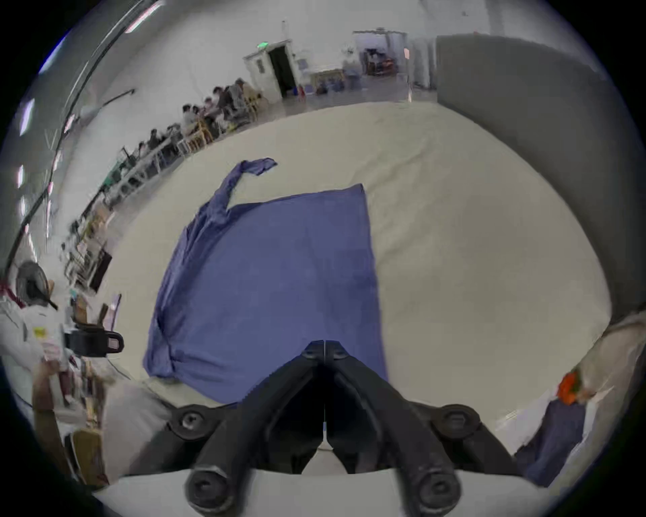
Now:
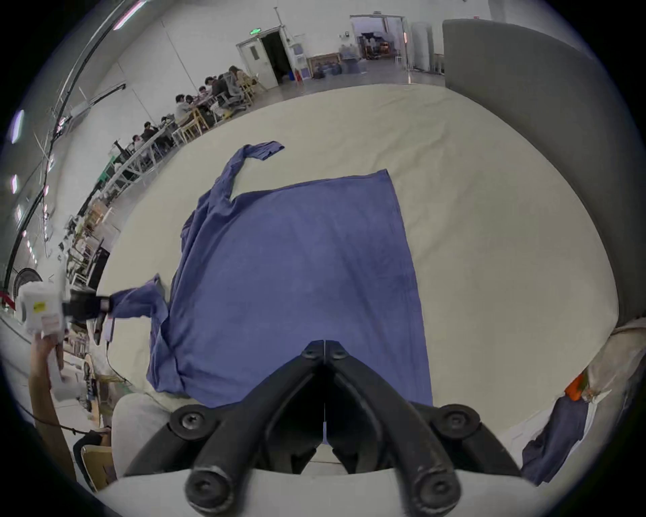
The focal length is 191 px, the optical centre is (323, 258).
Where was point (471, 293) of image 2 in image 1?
[433, 294]
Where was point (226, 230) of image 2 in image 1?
[221, 237]
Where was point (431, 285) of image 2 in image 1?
[393, 286]
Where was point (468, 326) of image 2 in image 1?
[429, 324]
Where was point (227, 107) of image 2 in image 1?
[232, 120]
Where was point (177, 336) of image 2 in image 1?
[172, 327]
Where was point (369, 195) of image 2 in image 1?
[345, 207]
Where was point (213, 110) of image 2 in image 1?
[218, 122]
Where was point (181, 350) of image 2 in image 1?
[174, 339]
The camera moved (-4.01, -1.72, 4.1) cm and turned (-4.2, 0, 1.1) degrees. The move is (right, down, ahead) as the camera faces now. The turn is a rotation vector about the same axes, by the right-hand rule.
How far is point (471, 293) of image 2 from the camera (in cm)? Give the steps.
Match in image 1: (433, 294)
Lens distortion: too large to triangulate
Depth by eye ≈ 20.3 cm
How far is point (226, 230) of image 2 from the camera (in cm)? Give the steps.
Match in image 1: (221, 237)
Lens distortion: too large to triangulate
Depth by eye ≈ 36.1 cm
